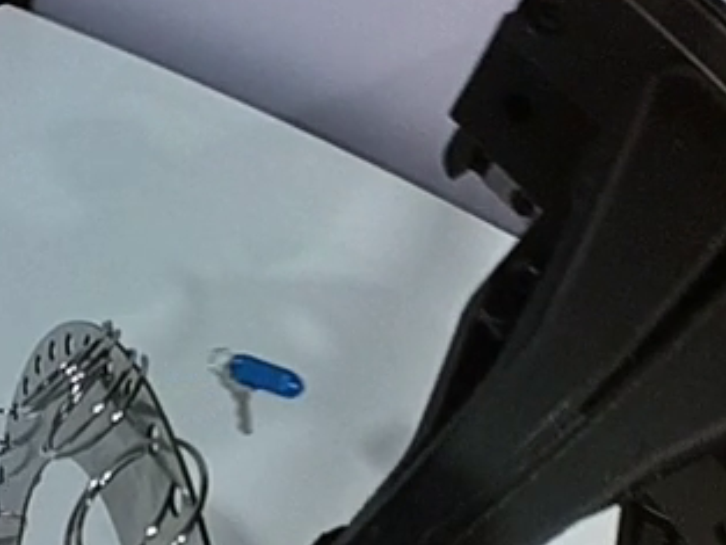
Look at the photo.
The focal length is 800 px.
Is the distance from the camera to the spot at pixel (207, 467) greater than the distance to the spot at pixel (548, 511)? yes
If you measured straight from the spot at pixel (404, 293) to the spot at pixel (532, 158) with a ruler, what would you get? 46.9 centimetres
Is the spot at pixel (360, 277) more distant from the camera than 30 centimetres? yes
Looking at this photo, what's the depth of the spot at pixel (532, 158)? 14.1 centimetres
